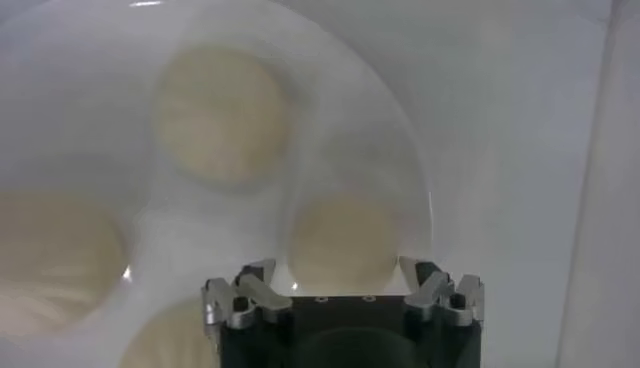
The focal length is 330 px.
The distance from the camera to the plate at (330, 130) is 9.1 inches.
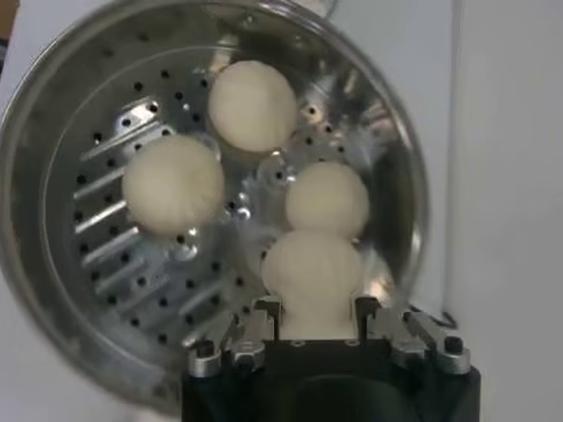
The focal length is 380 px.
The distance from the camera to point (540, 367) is 19.7 inches.
